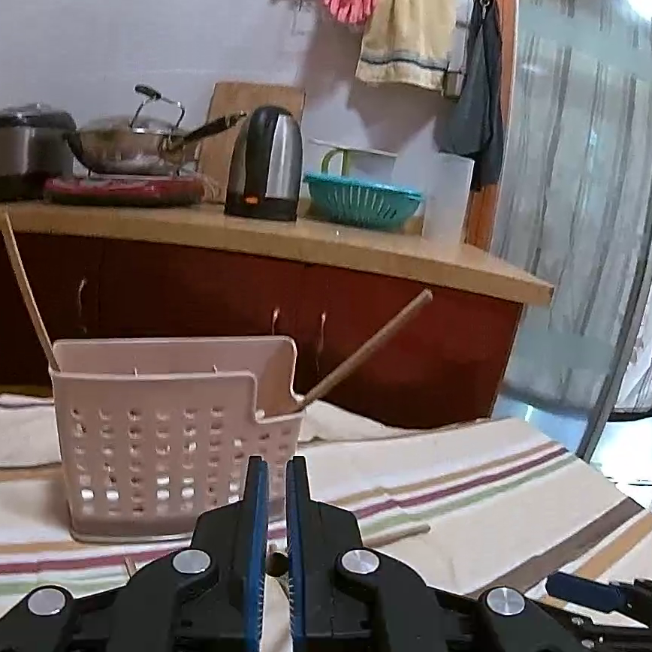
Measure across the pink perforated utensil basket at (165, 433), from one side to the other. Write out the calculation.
Actual span ≈ 15.4 cm
Edges: (174, 338), (181, 535)
Span in the image = √((181 - 174)² + (535 - 338)²) = 197 px
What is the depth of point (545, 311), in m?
1.443
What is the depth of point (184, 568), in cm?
7.4
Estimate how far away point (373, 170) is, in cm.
99.5
